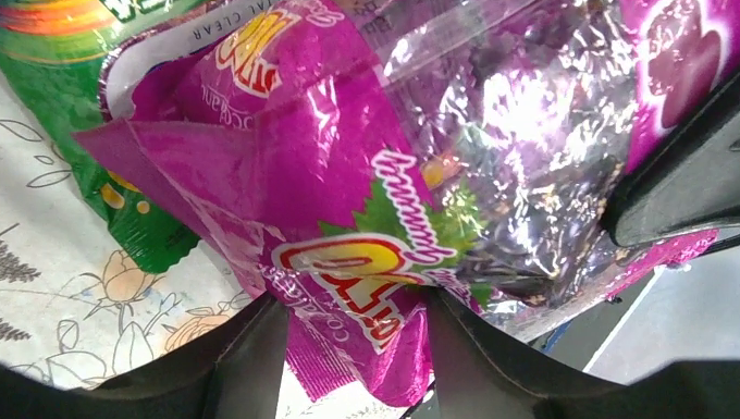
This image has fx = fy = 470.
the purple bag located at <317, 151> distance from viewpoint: 8.9 centimeters
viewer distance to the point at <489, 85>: 9.4 centimeters
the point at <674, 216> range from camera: 12.3 centimeters
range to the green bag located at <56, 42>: 11.0 centimeters
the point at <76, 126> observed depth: 11.9 centimeters
